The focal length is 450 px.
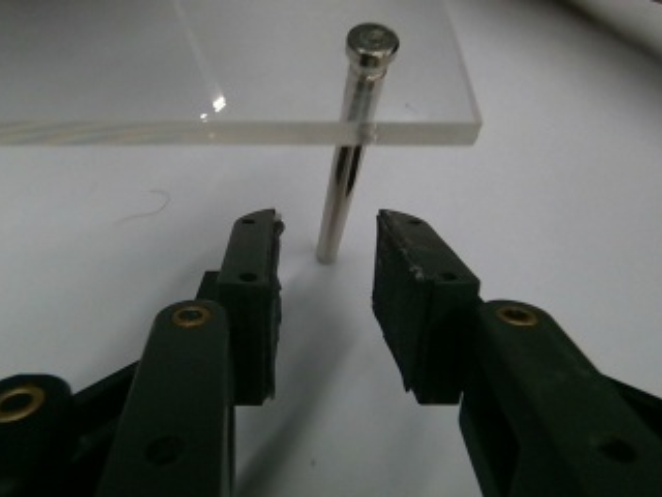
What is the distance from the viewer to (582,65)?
222 millimetres

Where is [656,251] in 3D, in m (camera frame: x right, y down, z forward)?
(0.117, 0.001, 0.170)

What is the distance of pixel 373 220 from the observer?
141 mm

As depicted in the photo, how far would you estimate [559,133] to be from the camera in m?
0.190

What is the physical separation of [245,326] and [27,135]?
0.098 m

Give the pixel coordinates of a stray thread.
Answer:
(149, 208)

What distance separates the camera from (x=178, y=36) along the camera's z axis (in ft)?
0.516

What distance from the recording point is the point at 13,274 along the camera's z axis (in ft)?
0.337

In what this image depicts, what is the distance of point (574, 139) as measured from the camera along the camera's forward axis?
0.190 m

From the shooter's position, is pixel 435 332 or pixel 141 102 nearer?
pixel 435 332

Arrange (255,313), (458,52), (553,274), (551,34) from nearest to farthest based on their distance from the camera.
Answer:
(255,313), (553,274), (458,52), (551,34)

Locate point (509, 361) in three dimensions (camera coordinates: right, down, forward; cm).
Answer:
(2.4, 1.5, 6.3)

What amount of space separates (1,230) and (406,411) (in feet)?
0.367

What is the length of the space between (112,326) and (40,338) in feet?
0.052

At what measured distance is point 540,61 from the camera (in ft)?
0.704

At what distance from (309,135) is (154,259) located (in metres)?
0.066

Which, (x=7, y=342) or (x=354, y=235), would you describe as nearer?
(x=7, y=342)

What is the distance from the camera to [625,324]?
0.149 m
